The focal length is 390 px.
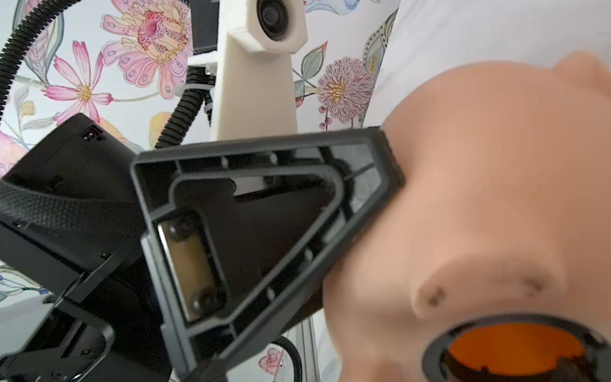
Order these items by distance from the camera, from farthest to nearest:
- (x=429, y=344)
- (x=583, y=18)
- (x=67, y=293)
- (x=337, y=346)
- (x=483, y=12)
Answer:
(x=483, y=12)
(x=67, y=293)
(x=583, y=18)
(x=337, y=346)
(x=429, y=344)

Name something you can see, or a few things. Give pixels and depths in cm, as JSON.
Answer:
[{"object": "pink piggy bank", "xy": [533, 205], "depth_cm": 6.8}]

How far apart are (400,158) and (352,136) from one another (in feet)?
0.047

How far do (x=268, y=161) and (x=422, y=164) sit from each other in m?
0.042

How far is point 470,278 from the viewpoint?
2.60 inches

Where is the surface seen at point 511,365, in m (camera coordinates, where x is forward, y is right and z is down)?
(0.095, 0.054, 0.043)

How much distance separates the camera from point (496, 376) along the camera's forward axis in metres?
0.096

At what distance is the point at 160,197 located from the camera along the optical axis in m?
0.120

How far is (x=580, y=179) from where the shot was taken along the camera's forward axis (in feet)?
0.224

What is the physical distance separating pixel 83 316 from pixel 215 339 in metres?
0.118

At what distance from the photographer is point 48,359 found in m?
0.213

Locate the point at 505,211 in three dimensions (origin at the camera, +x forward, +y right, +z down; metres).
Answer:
(0.068, 0.038, 0.004)

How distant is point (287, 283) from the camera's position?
0.107m

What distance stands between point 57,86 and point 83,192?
0.459 meters

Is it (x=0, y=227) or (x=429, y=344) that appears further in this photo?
(x=0, y=227)

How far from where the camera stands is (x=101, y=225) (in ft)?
0.602

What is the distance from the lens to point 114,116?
1.918ft

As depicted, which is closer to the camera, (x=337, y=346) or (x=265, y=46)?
(x=337, y=346)
